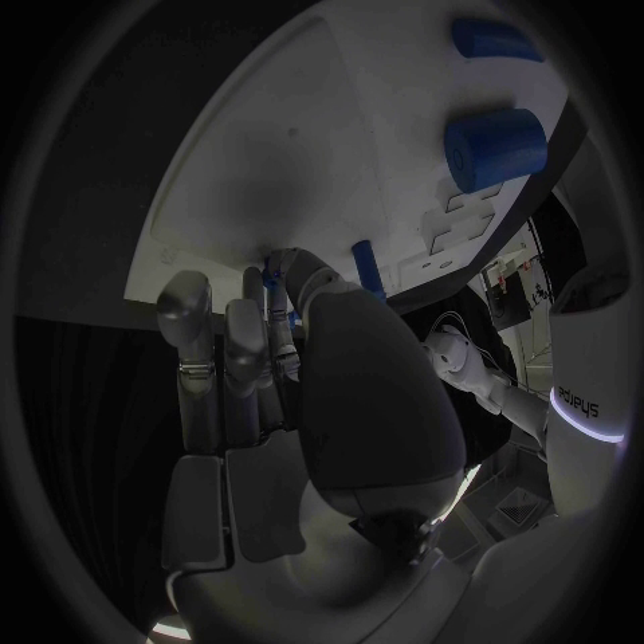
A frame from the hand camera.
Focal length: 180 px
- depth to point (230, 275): 146 millimetres.
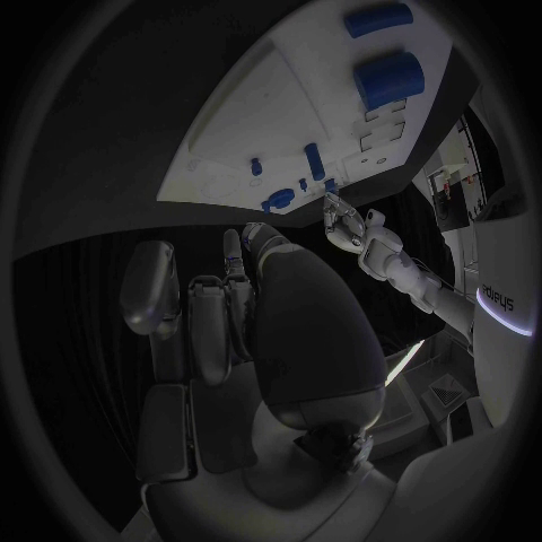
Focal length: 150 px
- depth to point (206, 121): 95 millimetres.
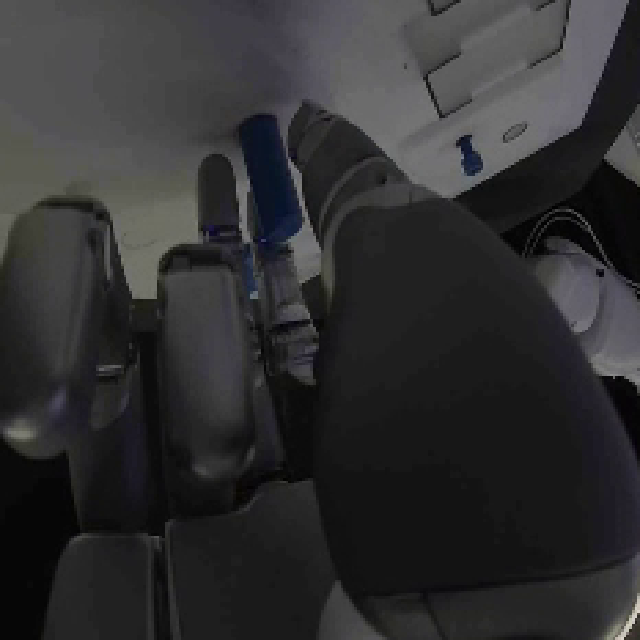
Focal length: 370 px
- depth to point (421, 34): 116 millimetres.
